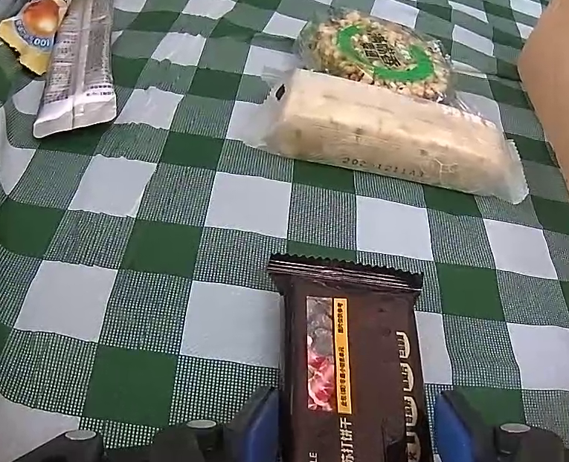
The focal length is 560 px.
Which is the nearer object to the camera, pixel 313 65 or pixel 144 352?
pixel 144 352

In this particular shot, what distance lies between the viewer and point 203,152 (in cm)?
25.0

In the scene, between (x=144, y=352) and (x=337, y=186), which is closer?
(x=144, y=352)

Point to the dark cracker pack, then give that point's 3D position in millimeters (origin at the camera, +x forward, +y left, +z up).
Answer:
[355, 405], at (149, -19, -49)

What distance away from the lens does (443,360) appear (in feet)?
0.632

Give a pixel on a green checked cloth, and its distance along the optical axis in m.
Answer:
[94, 293], 0.189 m

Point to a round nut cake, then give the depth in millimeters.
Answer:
[377,51], 292 millimeters

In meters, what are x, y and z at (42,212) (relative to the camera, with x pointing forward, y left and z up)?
(0.212, 0.100, 0.009)

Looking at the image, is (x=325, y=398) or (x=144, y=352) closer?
(x=325, y=398)

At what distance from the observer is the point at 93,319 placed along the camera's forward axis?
0.182 metres

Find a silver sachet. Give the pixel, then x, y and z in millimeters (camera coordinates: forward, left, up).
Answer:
(79, 70), at (264, 107, 83)

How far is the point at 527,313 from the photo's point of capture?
214mm

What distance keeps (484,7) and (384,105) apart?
259 mm

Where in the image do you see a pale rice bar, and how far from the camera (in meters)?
(388, 137), 0.246 meters

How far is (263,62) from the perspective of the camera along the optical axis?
31.1cm

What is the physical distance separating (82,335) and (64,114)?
0.375 ft

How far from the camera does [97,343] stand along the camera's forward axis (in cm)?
17.6

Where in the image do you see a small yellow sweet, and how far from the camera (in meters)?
(42, 18), 0.277 meters

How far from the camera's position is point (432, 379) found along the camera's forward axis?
0.187m

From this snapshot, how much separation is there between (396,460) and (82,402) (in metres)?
0.097

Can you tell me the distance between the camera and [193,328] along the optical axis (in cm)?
18.7

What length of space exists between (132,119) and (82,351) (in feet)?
0.414

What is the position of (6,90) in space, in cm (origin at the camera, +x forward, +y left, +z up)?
(24.0, 13.7, 6.9)
